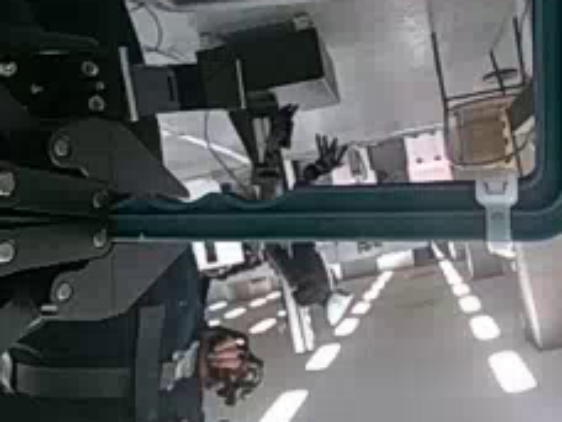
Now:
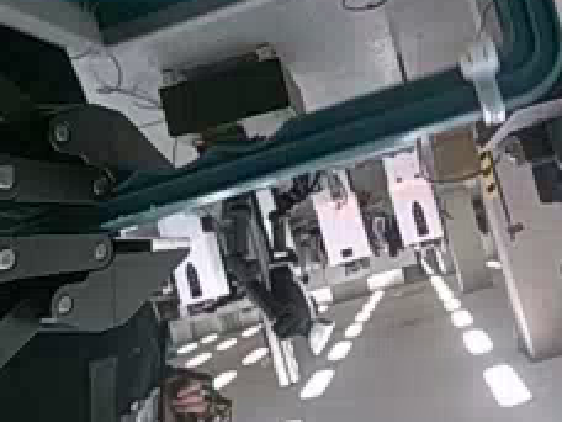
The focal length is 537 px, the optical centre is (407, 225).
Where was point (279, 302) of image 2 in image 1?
[300, 270]
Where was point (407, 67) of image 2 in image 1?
[440, 47]
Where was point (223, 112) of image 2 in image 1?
[257, 79]
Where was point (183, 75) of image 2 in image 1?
[221, 39]
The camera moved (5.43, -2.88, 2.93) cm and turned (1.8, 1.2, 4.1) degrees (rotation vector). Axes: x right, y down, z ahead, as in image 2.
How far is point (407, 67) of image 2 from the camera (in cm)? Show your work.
In image 1: (440, 47)
Lens distortion: small
Corrected for the turn = (440, 47) rotated by (-1.8, -1.2, -4.1) degrees = (416, 64)
Parallax in x = 416 − 407 = 9 px, too small to triangulate
Estimated depth ≈ 341.1 cm
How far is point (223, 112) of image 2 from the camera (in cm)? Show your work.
In image 1: (257, 79)
Lens distortion: small
Corrected for the turn = (257, 79) rotated by (-1.8, -1.2, -4.1) degrees = (237, 108)
Parallax in x = 237 − 223 = 14 px
Pixels from centre = 237 − 407 = -170 px
Depth = (focal length × move right − pixels from centre × move ahead) / parallax = (537 × 5.43 − (-170) × 2.93) / 14 = (2915.91 − (-498.1)) / 14 = 3414.01 / 14 = 243.9 cm
